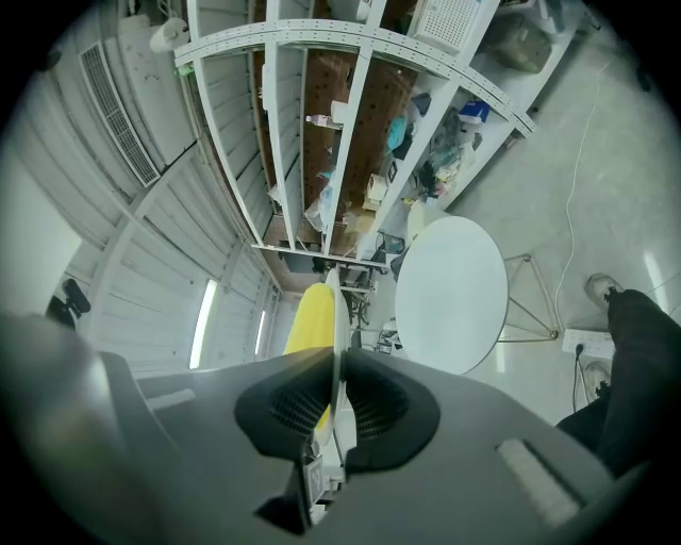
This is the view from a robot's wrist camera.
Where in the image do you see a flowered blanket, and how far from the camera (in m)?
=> There isn't a flowered blanket in this view.
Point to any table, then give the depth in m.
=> 446,294, 0.42 m
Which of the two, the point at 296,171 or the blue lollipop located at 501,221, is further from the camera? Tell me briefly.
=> I can't find the blue lollipop in this picture.
